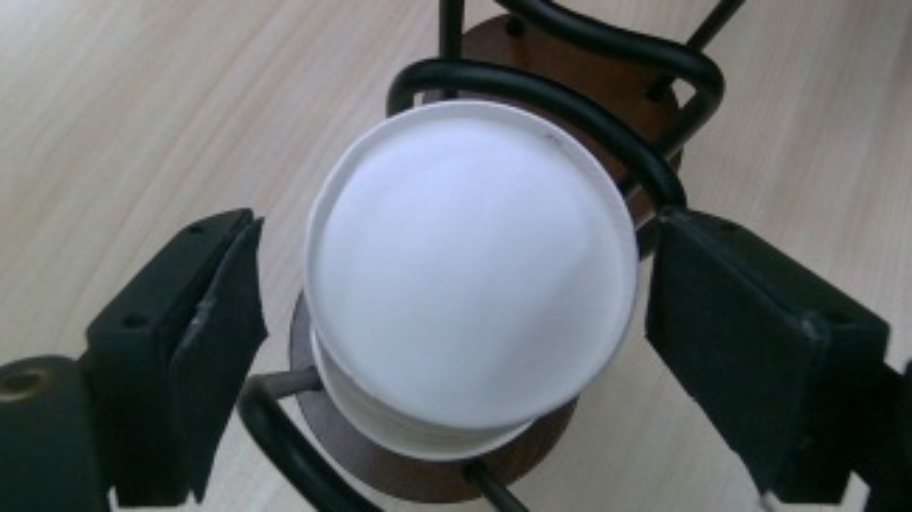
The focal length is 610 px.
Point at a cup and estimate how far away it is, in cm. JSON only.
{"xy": [468, 265], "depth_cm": 10.3}
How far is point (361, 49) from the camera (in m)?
0.273
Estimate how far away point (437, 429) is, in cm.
10.2
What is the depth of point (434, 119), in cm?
10.7
